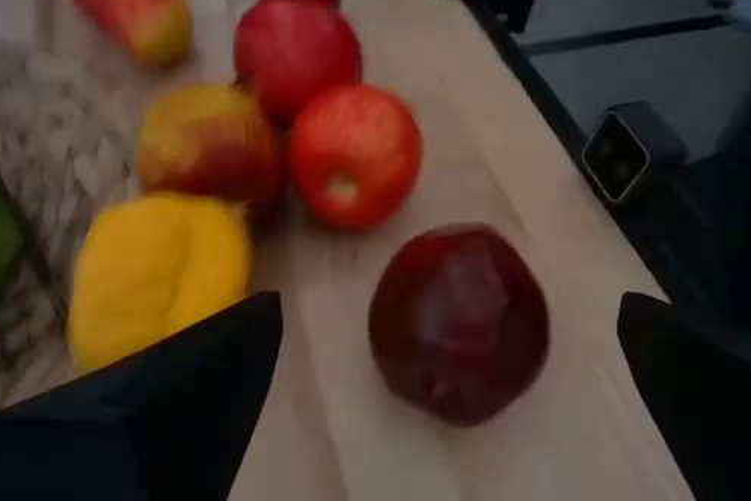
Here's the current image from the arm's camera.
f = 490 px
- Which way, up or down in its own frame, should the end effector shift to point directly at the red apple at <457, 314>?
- down
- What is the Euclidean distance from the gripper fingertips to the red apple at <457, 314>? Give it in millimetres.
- approx. 78 mm
